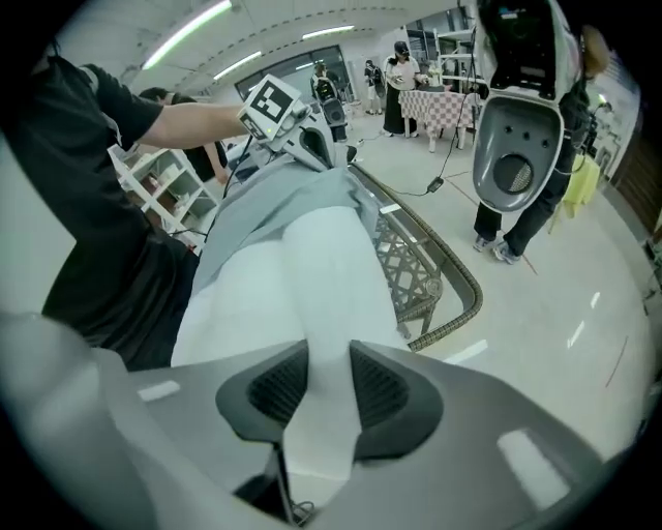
pixel column 367, row 146 camera distance: 84.3 in.
Euclidean pixel column 464, row 295–pixel column 457, row 251: 37.6 in.
pixel column 418, row 160 camera range: 61.9 in.
camera range to pixel column 464, row 295: 8.5 in.
depth at pixel column 462, row 174: 49.0 in.
depth of pixel column 425, row 271: 10.6 in.
pixel column 447, row 267 camera range: 10.0 in.
pixel column 457, row 251 distance to camera: 35.4 in.
